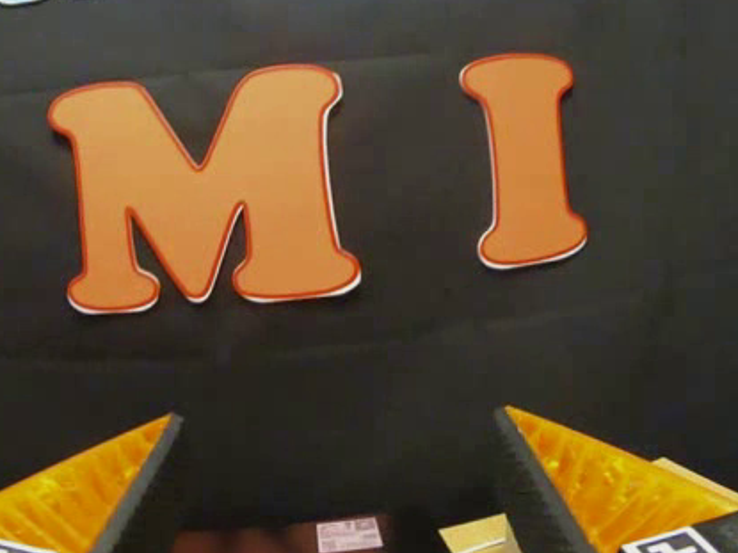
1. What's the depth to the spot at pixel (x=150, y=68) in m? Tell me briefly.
Looks like 0.607 m.
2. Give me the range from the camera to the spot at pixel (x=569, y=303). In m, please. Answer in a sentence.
It's 0.706 m away.
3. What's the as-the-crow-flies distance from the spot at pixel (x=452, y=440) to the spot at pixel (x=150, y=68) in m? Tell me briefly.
Best guess: 0.632 m.
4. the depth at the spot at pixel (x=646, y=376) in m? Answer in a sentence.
Its depth is about 0.736 m.
